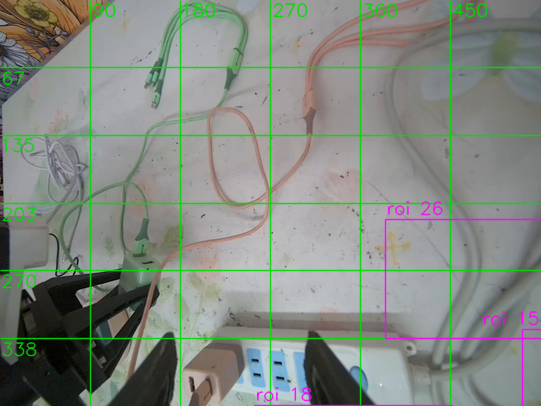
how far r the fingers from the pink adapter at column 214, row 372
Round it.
About 13 cm
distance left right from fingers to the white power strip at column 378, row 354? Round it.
Right 11 cm
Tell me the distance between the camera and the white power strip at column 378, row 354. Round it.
About 17 cm
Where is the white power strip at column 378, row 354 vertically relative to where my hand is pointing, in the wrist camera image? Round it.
Down 8 cm
